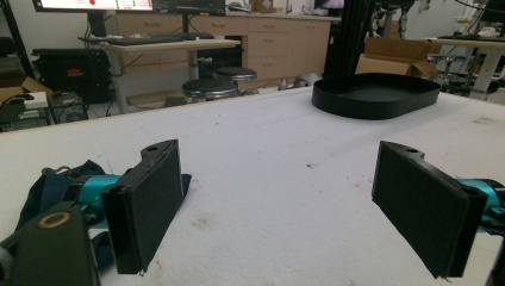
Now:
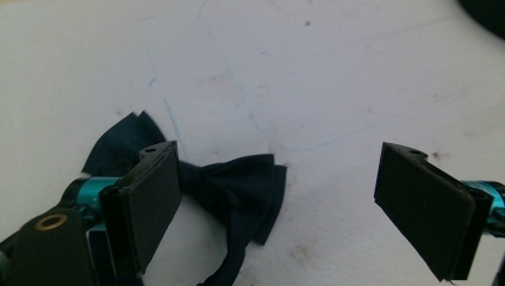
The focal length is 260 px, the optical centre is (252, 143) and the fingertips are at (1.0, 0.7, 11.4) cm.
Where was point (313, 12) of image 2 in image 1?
[221, 119]
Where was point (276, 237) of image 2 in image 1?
[181, 216]
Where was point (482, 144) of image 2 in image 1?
[342, 158]
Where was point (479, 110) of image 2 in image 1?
[337, 144]
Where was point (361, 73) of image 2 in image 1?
[253, 138]
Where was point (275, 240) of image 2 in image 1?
[180, 217]
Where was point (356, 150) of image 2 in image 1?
[249, 169]
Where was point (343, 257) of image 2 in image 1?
[237, 221]
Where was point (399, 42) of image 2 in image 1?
[279, 124]
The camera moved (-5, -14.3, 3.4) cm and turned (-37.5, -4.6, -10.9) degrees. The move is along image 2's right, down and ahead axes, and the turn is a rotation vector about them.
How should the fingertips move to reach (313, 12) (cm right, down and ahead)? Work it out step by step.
In image 1: (221, 119)
Lens distortion: small
Without the rotation = (221, 119) rotated by (37.5, 4.6, 10.9) degrees = (263, -102)
Parallax in y = -102 − 12 = -114 px
Pixels from centre = -102 − 143 = -245 px
Depth = (focal length × move down − pixels from centre × move ahead) ÷ parallax = (260 × (-14.3) − (-245) × 3.4) ÷ (-114) = (-3718 − (-833)) ÷ (-114) = -2885 ÷ (-114) = 25.3 cm
Right of the camera = (x − centre x) × depth ÷ focal length = (313 − 252) × 25.3 ÷ 260 = 5.9 cm
Down from the camera = (y − centre y) × depth ÷ focal length = (12 − 143) × 25.3 ÷ 260 = -12.7 cm
From the fingertips = (right, down, depth) − fingertips = (5.9, -12.7, 25.3) − (1.0, 0.7, 11.4) = (4.9, -13.4, 13.9) cm
Would closing now pinch that exact spot? no
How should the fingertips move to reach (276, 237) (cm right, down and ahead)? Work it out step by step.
In image 1: (181, 216)
Lens distortion: small
Without the rotation = (181, 216) rotated by (37.5, 4.6, 10.9) degrees = (205, 26)
Parallax in y = 26 − 237 = -211 px
Pixels from centre = 26 − 143 = -117 px
Depth = (focal length × move down − pixels from centre × move ahead) ÷ parallax = (260 × (-14.3) − (-117) × 3.4) ÷ (-211) = (-3718 − (-397.8)) ÷ (-211) = -3320.2 ÷ (-211) = 15.7 cm
Right of the camera = (x − centre x) × depth ÷ focal length = (276 − 252) × 15.7 ÷ 260 = 1.4 cm
Down from the camera = (y − centre y) × depth ÷ focal length = (237 − 143) × 15.7 ÷ 260 = 5.7 cm
From the fingertips = (right, down, depth) − fingertips = (1.4, 5.7, 15.7) − (1.0, 0.7, 11.4) = (0.4, 5.0, 4.3) cm
Would closing now pinch that exact spot? no
